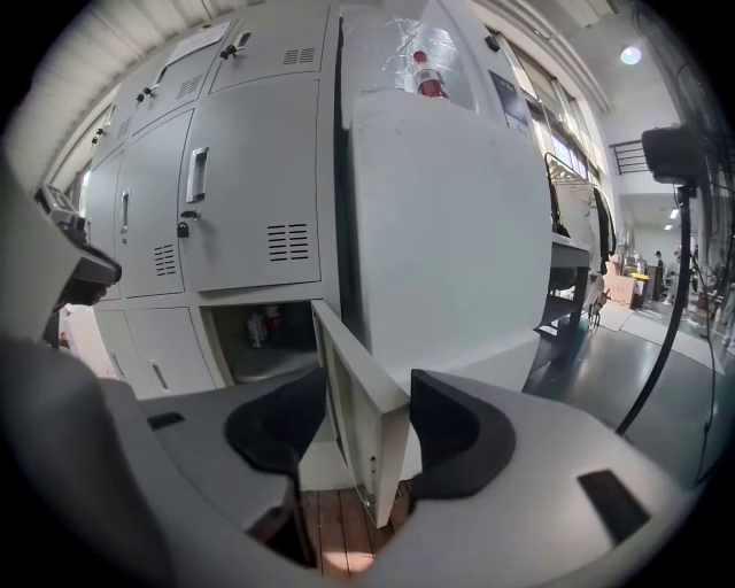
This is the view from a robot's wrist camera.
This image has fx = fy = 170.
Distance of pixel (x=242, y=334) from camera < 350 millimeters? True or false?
false

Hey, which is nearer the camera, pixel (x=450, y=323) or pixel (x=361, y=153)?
It's pixel (x=361, y=153).

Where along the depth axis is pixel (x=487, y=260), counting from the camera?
Its depth is about 295 millimeters.

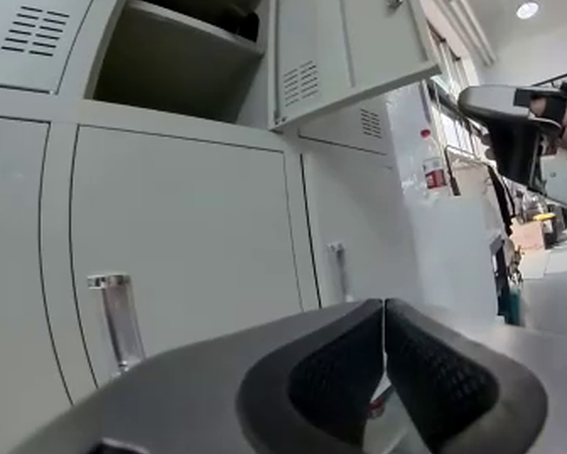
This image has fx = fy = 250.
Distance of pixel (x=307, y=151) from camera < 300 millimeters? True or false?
false

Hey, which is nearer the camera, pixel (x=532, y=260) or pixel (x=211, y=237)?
It's pixel (x=211, y=237).

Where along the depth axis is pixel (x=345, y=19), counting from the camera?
Its depth is about 290 millimeters.

